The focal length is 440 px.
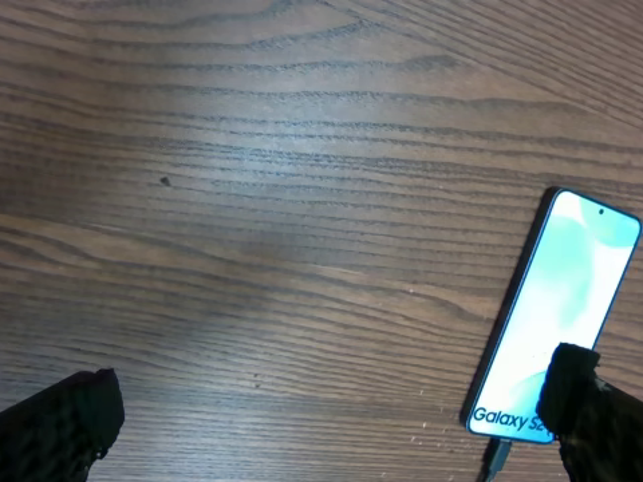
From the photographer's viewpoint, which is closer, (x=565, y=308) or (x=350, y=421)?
(x=350, y=421)

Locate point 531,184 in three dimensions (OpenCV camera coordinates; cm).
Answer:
(12.0, -3.3, 25.0)

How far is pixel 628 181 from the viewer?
0.892ft

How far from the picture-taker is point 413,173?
226 mm

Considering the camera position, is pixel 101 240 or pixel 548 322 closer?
pixel 101 240

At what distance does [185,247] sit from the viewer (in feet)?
0.652

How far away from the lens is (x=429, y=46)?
21.5 centimetres

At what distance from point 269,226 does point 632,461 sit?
0.538ft

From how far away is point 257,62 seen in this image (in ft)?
0.631

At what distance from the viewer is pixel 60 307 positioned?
0.617 feet

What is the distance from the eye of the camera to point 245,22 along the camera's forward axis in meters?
0.188

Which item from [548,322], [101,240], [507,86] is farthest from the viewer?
[548,322]

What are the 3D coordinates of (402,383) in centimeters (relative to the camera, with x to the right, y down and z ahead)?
(4.7, 8.2, 25.0)

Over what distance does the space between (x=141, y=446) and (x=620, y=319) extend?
307mm

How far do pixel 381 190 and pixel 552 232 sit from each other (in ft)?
0.359

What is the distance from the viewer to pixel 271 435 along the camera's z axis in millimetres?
232

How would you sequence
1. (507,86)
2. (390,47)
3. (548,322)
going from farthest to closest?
(548,322)
(507,86)
(390,47)

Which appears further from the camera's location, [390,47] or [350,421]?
[350,421]

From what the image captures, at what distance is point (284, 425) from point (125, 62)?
19.1 cm

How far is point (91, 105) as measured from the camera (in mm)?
176

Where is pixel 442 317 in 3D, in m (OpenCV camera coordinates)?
(0.069, 0.044, 0.249)

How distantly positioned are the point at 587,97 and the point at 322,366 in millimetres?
214

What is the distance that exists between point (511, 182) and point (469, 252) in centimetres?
4.6
